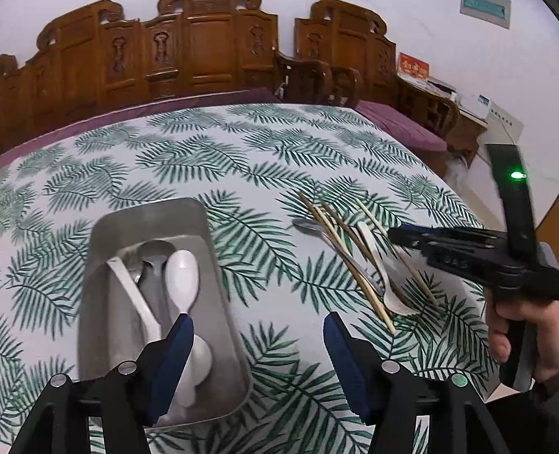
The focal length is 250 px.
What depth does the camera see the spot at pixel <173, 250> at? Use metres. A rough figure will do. Approx. 0.26m.
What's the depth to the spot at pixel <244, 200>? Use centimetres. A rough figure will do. Approx. 34cm.
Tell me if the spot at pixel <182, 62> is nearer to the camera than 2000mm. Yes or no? Yes.
